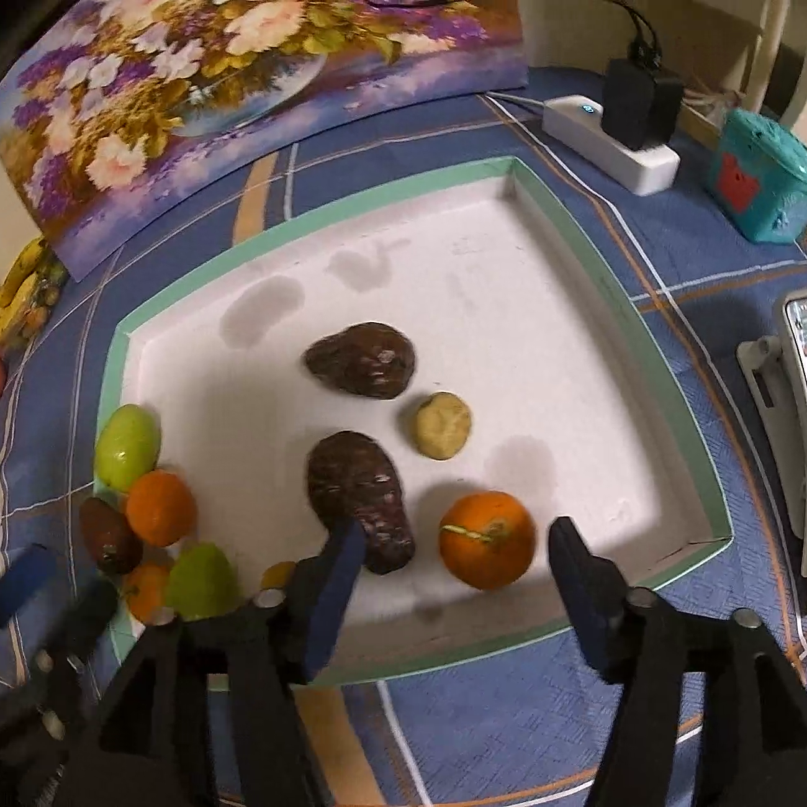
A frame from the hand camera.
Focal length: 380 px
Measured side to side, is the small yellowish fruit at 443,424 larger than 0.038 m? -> no
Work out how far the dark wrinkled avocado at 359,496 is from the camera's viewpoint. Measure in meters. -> 0.130 m
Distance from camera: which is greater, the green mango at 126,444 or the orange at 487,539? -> the green mango
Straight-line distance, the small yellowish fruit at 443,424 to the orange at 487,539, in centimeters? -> 4.6 cm
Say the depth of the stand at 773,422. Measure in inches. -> 5.7 in
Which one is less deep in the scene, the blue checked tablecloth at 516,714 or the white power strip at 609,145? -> the blue checked tablecloth
